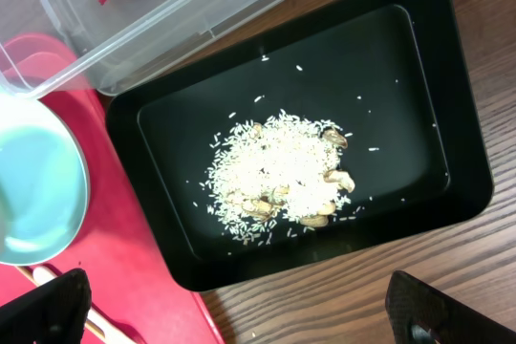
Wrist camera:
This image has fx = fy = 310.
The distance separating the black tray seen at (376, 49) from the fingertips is 23.6 centimetres.
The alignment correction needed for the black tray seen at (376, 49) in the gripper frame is 11.1 centimetres to the right and 5.7 centimetres up.
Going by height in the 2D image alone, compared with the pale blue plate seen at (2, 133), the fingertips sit lower.
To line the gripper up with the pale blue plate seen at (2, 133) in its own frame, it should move 23.7 centimetres to the left and 2.2 centimetres down.
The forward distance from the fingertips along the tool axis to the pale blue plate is 22.2 centimetres.
